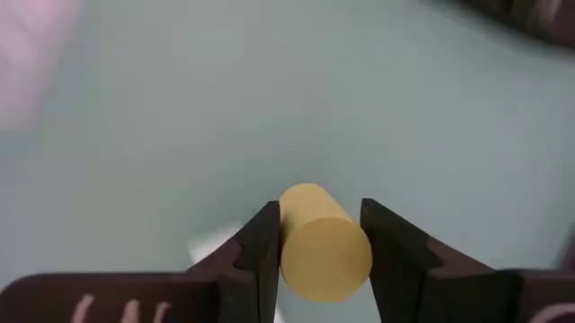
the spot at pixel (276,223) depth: 8.5cm
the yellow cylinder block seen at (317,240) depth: 8.7cm
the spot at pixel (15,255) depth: 16.3cm
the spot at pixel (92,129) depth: 16.7cm
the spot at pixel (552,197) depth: 18.2cm
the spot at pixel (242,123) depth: 17.3cm
